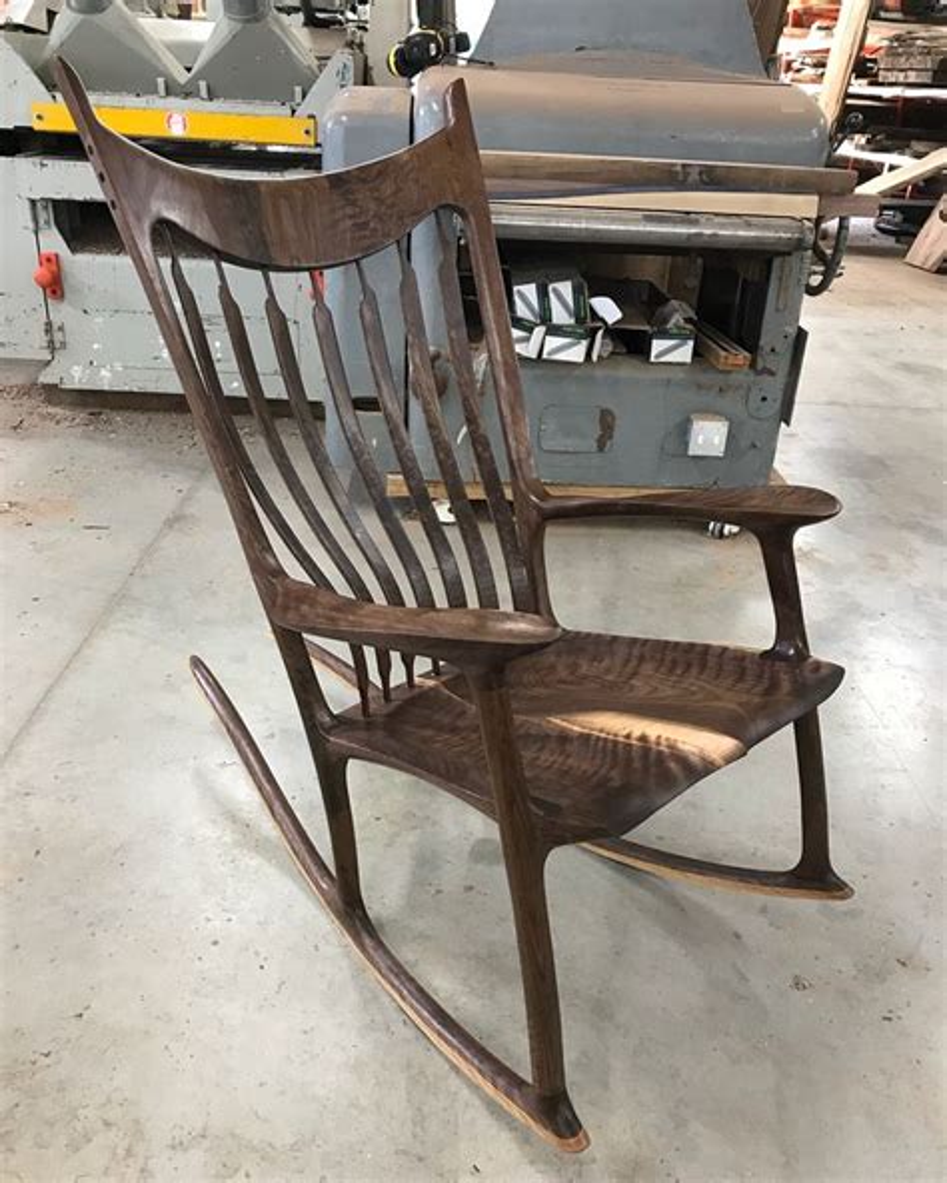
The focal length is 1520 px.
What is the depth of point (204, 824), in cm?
202.7
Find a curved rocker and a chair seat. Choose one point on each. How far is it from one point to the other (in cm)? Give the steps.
Curved rocker: at (382, 958), depth ≈ 177.0 cm
Chair seat: at (602, 726), depth ≈ 170.8 cm
Gap across the image ≈ 37.1 cm
Depth gap = 177.0 - 170.8 = 6.2 cm
Total distance = √(gap across the image² + depth gap²) = √(37.1² + 6.2²) = 37.6 cm
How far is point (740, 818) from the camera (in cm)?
210.3
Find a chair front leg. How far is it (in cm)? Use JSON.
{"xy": [528, 906], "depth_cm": 151.2}
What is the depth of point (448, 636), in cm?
137.2
